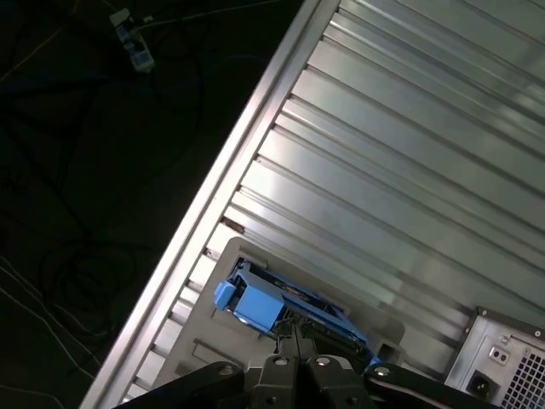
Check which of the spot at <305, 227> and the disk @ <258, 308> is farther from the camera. the spot at <305, 227>
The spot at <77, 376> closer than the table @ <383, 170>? no
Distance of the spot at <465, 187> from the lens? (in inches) 15.1 in
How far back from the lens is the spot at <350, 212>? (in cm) 37.8 cm
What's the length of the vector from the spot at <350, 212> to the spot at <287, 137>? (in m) 0.110 m
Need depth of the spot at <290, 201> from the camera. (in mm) 377 mm
